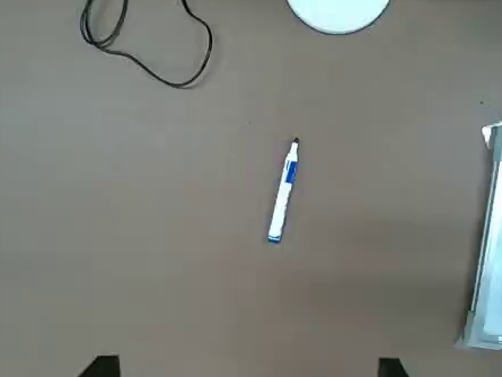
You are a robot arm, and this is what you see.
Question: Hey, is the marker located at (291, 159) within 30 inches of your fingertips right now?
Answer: yes

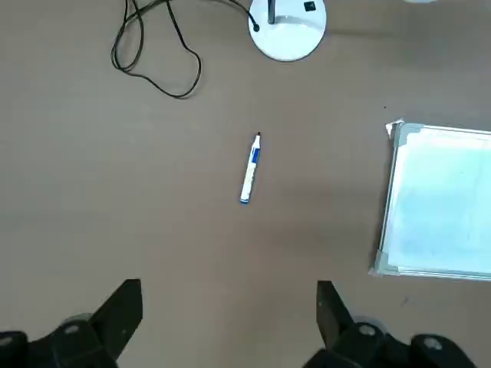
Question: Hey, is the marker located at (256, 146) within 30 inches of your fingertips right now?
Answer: yes

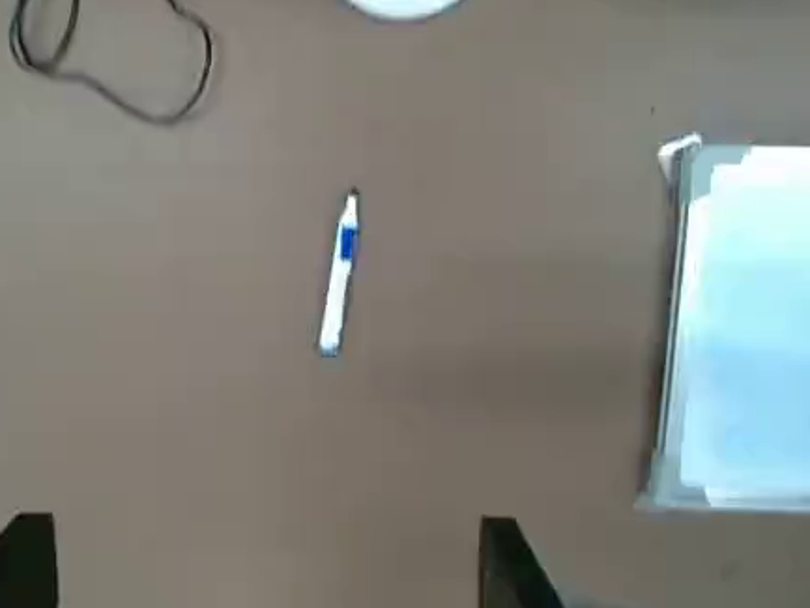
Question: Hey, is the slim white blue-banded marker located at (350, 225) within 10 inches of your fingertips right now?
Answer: no

